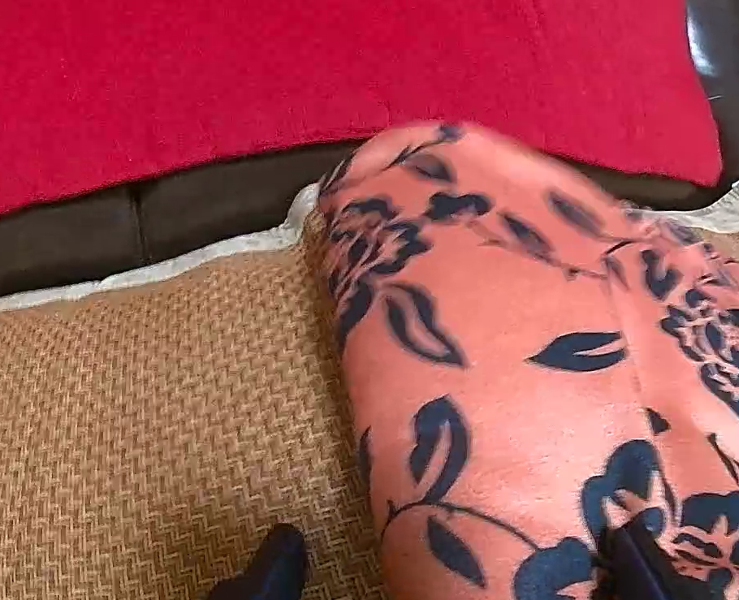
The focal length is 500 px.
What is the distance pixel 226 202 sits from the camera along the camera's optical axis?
0.428 m

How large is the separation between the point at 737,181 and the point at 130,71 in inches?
29.34

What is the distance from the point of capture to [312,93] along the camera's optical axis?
0.421 m

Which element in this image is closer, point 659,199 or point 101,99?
point 101,99

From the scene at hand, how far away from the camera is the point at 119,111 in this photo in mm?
385

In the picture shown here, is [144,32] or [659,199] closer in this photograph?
[144,32]

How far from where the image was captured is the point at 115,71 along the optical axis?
1.238ft

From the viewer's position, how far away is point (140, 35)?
1.233 ft

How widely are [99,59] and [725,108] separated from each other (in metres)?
0.805

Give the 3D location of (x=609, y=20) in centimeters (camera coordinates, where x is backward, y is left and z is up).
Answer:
(-46.1, -25.1, 33.8)

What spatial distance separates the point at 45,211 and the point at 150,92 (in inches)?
5.40

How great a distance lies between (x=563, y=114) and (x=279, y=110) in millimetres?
282

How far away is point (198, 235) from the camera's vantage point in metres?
0.429

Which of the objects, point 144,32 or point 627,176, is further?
point 627,176

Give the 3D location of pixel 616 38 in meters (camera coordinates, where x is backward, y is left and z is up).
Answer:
(-0.467, -0.261, 0.318)

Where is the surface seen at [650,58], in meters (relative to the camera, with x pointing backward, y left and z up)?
(-0.483, -0.316, 0.312)

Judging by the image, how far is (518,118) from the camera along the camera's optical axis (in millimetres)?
461

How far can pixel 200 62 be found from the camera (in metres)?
0.394

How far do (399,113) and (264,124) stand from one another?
121 millimetres

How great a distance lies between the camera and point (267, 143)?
420mm

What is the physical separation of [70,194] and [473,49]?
391 mm
